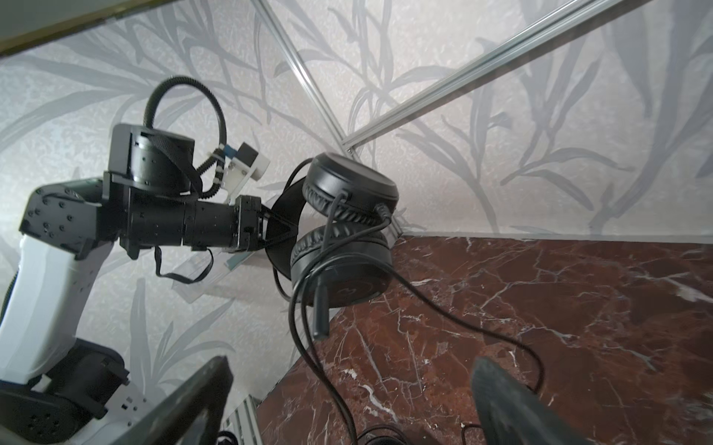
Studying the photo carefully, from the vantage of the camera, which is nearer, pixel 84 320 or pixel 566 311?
pixel 566 311

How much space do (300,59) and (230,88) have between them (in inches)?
9.58

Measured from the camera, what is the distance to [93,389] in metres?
0.315

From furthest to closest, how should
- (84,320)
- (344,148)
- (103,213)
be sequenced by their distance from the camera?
(344,148) → (84,320) → (103,213)

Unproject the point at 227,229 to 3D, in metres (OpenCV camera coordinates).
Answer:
(-0.155, 0.007, 0.325)

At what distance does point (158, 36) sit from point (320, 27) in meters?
0.424

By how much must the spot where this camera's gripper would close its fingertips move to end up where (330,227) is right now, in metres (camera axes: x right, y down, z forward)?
(-0.013, -0.048, 0.118)

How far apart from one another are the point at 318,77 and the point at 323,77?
0.089ft

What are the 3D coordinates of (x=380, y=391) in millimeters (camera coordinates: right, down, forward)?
(68, 324, 518)

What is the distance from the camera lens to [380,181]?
0.233 metres

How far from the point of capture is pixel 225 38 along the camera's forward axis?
739 millimetres

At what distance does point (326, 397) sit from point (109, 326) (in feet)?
1.803

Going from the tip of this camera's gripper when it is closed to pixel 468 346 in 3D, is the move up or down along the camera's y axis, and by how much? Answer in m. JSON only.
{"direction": "down", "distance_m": 0.169}

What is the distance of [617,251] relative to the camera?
17.89 inches

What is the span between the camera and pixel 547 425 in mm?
61

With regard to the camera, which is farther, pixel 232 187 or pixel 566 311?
pixel 566 311

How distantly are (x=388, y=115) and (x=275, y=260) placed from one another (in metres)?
0.487

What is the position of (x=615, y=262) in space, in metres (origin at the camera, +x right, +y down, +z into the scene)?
(0.474, 0.062, 0.442)

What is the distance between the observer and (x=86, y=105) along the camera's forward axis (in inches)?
23.19

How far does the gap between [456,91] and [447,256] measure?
1.305 ft

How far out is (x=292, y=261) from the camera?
23.5cm

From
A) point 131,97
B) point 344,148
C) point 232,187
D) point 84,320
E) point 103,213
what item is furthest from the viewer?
point 344,148

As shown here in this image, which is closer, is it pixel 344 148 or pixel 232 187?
pixel 232 187

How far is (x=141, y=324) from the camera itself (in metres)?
0.640

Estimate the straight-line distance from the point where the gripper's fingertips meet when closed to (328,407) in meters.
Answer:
0.575

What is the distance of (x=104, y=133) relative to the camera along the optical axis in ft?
1.988

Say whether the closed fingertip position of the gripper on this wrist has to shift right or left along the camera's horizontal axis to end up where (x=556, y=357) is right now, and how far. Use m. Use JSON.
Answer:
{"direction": "right", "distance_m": 0.325}
